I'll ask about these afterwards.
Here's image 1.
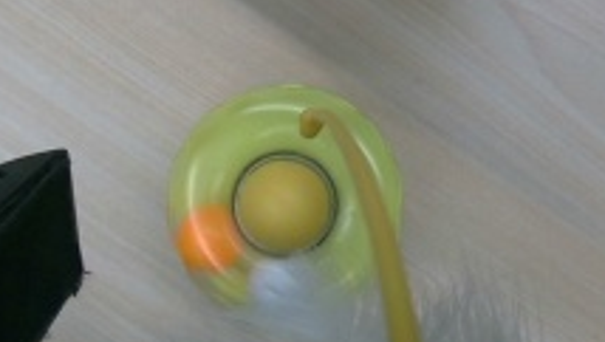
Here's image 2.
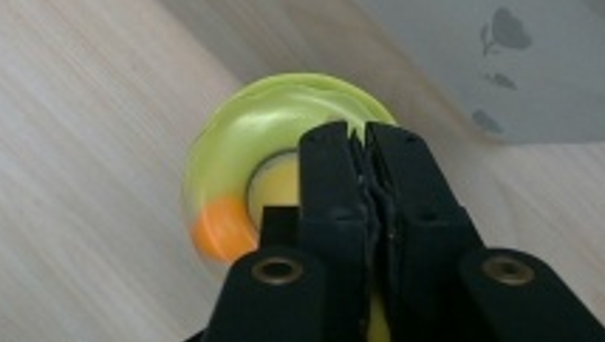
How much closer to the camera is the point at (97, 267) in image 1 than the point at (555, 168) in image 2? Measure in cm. 8
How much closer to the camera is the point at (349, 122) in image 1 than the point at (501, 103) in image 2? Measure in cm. 7
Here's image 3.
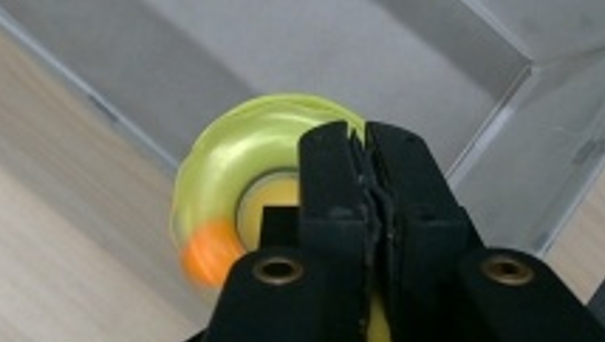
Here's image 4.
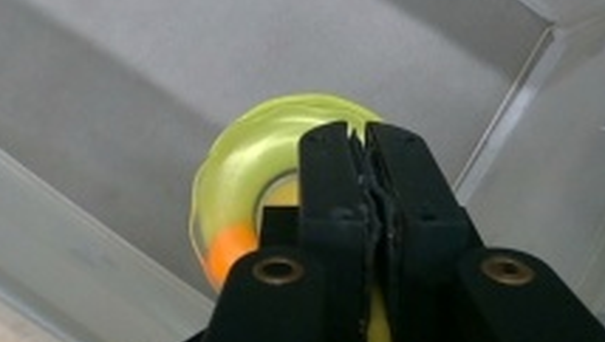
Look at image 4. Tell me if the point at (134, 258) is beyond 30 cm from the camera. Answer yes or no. yes
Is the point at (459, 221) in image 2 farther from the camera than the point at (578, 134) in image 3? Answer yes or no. no
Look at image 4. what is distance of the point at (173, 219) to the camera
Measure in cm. 37
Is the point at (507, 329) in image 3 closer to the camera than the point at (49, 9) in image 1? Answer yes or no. yes
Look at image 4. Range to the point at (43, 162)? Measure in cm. 37
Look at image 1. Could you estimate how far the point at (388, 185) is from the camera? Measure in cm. 23
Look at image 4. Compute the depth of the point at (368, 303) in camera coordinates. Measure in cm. 9
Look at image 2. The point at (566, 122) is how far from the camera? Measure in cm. 27
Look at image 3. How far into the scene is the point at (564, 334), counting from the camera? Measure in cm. 6
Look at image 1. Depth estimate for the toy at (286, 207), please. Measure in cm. 21
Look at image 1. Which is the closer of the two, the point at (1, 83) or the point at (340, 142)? point at (340, 142)
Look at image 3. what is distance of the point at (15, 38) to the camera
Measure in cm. 29
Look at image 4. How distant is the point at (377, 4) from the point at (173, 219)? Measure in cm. 18
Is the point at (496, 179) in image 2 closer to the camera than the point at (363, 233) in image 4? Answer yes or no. no
